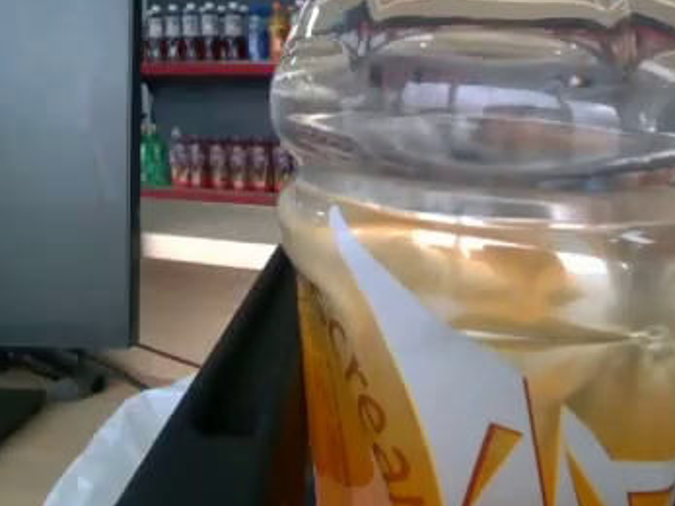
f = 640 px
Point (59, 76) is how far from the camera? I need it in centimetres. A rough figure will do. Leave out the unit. 48
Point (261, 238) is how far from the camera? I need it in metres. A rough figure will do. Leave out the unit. 0.45
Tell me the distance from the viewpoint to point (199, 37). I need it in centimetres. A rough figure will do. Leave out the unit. 190
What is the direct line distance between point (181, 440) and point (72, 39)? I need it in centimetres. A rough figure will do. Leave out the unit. 47
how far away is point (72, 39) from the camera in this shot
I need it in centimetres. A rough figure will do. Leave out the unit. 48
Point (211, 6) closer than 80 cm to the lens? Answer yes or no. no
